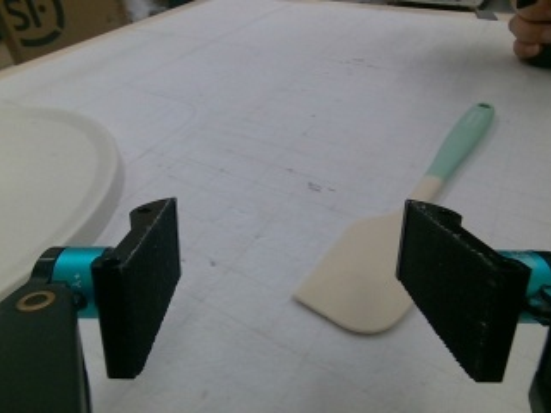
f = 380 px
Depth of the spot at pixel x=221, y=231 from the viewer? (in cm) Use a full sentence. The camera sees the spot at pixel x=221, y=231 at a depth of 18.2 centimetres.
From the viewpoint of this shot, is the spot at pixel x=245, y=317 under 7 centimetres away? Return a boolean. False
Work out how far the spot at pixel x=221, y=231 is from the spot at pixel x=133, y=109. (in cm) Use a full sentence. The spot at pixel x=221, y=231 and the spot at pixel x=133, y=109 are 16.1 centimetres apart.
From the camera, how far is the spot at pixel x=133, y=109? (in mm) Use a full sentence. The depth of the spot at pixel x=133, y=109 is 287 millimetres.
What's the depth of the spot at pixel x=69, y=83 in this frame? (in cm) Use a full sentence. The estimated depth of the spot at pixel x=69, y=83 from the camera is 33.0 centimetres.
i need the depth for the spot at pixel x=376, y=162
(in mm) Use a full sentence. The distance from the camera to the spot at pixel x=376, y=162 is 226 millimetres.
